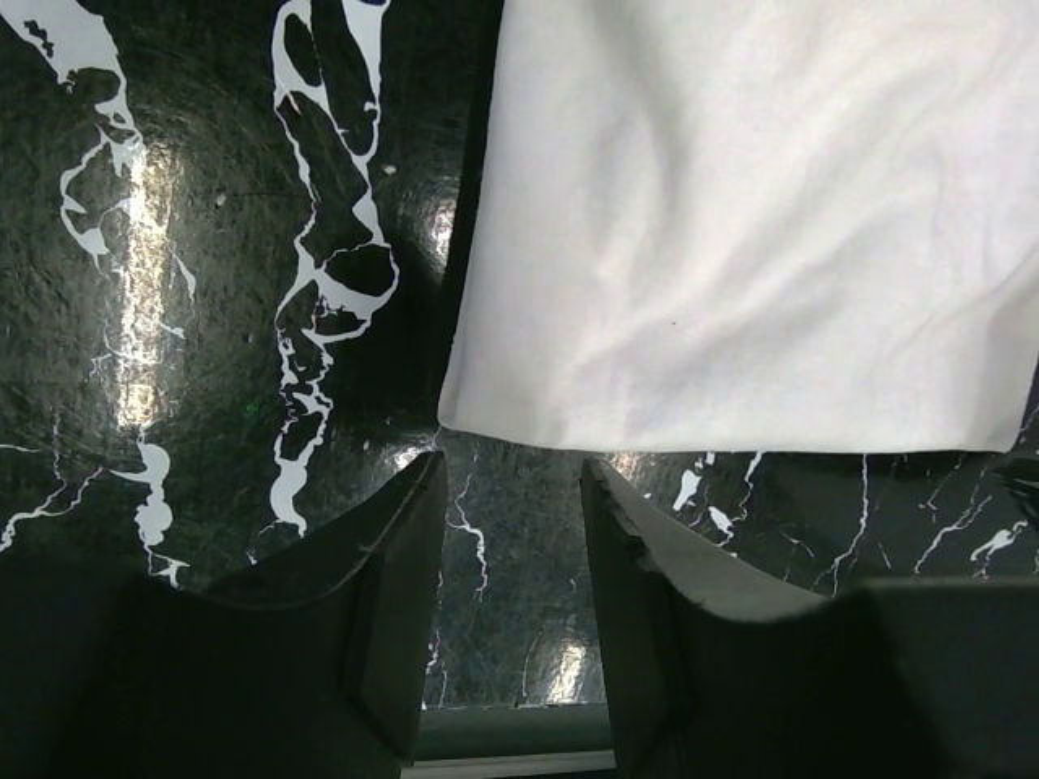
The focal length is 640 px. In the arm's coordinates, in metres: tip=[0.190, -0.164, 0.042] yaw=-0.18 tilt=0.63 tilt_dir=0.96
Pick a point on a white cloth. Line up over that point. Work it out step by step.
White cloth: pixel (755, 236)
Where the gripper would land: (491, 445)
Gap right in the picture ~ 0.067 m
Gap up in the picture ~ 0.055 m
Picture right, in the arm's axes = (cos(yaw), sin(yaw)) = (cos(-0.18), sin(-0.18)) = (0.984, -0.179)
Picture up, in the arm's axes = (-sin(yaw), cos(yaw)) = (0.179, 0.984)
Move = gap right * picture right + gap up * picture up = 0.067 * (0.984, -0.179) + 0.055 * (0.179, 0.984) = (0.076, 0.042) m
Target = tip + move = (0.190, -0.164) + (0.076, 0.042) = (0.266, -0.122) m
Length of the move = sqrt(0.076**2 + 0.042**2) = 0.087 m
Lined up already (within 0.02 m)? 0.087 >= 0.02, so no
